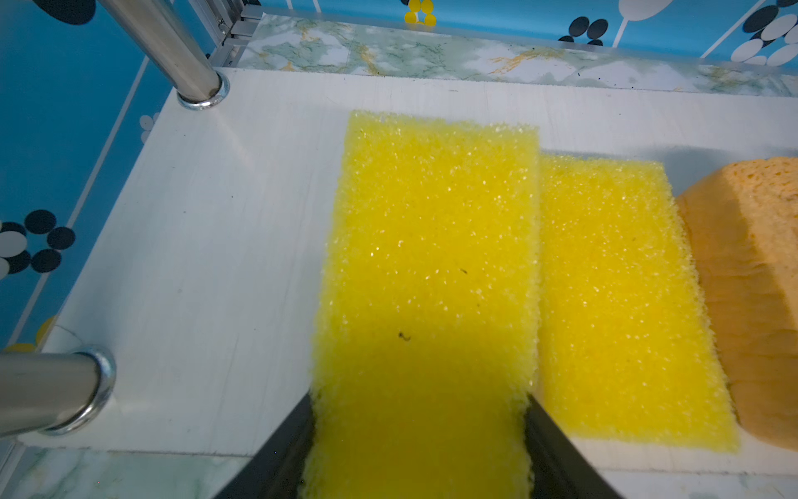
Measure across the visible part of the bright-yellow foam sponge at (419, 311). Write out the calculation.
True span ≈ 6.5 cm
Opposite edges: (321, 304), (538, 321)
Apparent span = √((538 - 321)² + (321 - 304)²) = 218 px
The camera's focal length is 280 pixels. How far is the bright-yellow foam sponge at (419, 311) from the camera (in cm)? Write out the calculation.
Depth = focal length × true span / apparent span = 280 × 6.5 / 218 = 8.3 cm
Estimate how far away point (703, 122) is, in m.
0.18
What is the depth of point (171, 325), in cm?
12.6
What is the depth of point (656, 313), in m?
0.11
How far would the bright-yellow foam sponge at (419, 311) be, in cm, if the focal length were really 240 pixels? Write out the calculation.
Depth = focal length × true span / apparent span = 240 × 6.5 / 218 = 7.2 cm
